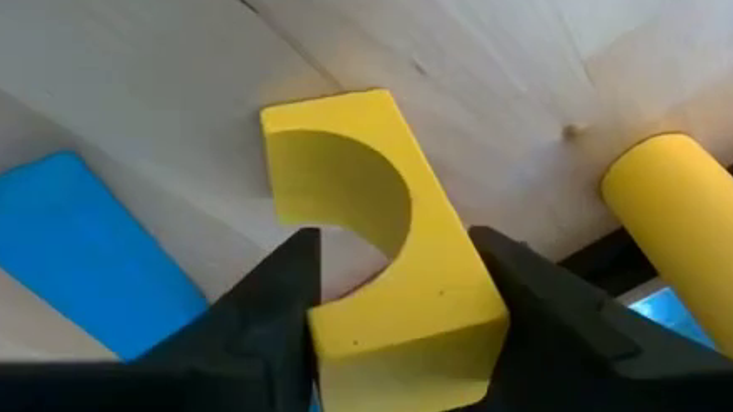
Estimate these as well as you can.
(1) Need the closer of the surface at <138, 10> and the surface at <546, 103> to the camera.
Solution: the surface at <138, 10>
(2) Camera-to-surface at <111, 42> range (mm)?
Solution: about 100 mm
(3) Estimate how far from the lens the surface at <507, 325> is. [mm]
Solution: about 85 mm
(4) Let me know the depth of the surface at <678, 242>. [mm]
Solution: about 146 mm
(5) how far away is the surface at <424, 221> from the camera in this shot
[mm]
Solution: about 97 mm
